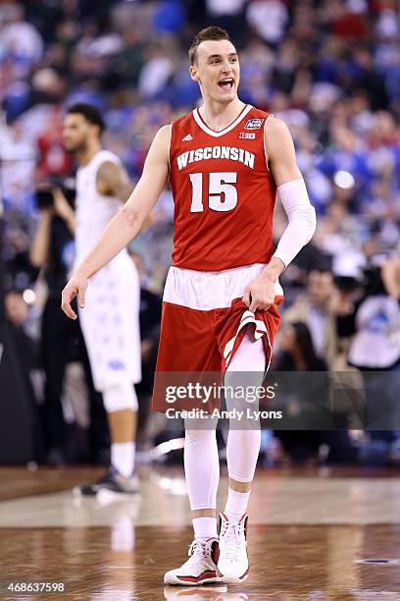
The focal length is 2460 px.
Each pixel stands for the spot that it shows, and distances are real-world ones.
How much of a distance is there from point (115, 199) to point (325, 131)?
42.6 ft

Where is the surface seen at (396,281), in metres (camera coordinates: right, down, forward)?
(1.65, -0.16, 20.55)

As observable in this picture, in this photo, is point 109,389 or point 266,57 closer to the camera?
point 109,389

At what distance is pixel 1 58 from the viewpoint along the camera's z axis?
1377 inches

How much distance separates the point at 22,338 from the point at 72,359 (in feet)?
1.76

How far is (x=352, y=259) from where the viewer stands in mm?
22375

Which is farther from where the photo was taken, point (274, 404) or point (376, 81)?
point (376, 81)

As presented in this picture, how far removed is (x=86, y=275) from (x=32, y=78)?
25.5 meters

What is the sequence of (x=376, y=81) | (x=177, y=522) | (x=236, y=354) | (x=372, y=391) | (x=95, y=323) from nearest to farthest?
(x=236, y=354)
(x=177, y=522)
(x=95, y=323)
(x=372, y=391)
(x=376, y=81)

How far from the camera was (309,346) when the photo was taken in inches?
813

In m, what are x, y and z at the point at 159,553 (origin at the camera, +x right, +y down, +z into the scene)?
(-0.18, 1.09, 10.57)

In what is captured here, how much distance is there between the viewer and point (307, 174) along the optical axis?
86.0 ft

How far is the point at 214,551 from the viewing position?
8922mm

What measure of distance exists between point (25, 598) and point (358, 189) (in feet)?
61.9

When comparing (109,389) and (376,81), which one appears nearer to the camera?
(109,389)

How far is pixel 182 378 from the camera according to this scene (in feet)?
29.6

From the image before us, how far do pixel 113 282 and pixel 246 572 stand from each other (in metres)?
7.22

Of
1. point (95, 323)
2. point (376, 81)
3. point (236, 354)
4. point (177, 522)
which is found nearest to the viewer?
point (236, 354)

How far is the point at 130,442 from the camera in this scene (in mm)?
15953

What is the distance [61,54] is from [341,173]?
30.6 ft

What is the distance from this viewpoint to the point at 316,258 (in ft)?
72.0

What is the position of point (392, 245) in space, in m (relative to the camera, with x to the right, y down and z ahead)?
(1.75, -0.49, 22.31)

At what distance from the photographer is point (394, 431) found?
20734 mm
